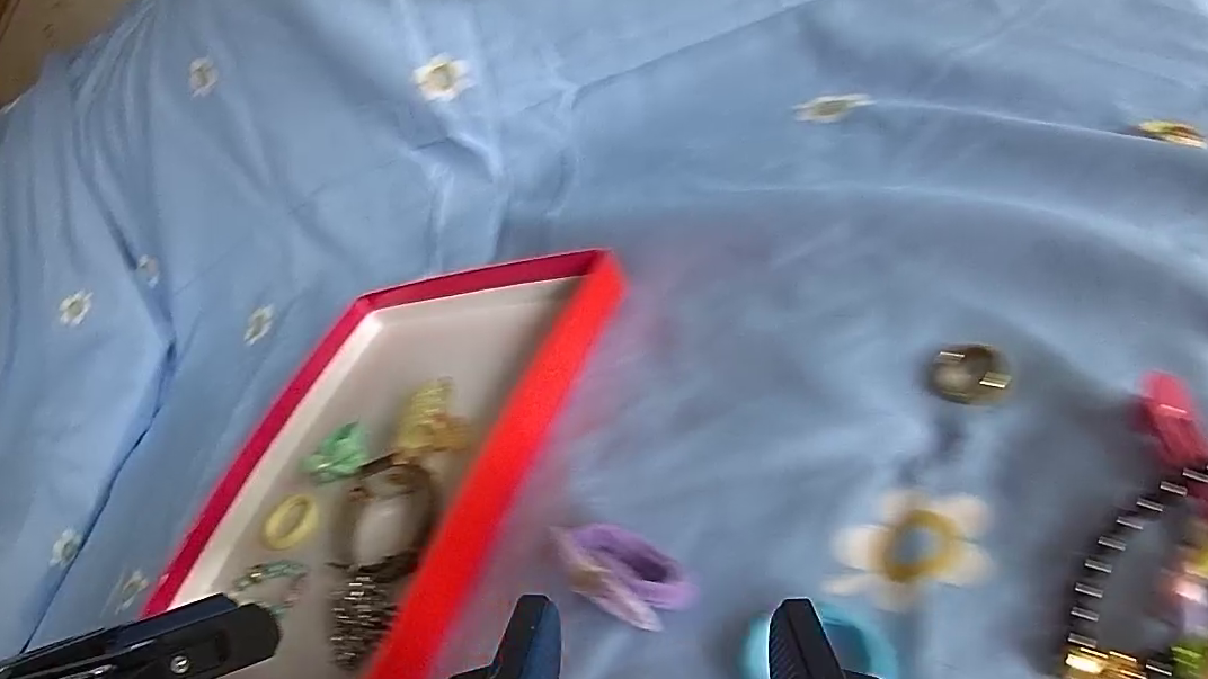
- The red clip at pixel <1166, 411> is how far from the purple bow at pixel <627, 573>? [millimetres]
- 171 millimetres
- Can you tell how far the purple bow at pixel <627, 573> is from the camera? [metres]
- 0.214 metres
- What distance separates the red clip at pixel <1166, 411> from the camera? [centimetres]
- 15.8 centimetres
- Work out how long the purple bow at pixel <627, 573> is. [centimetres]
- 4.7 centimetres
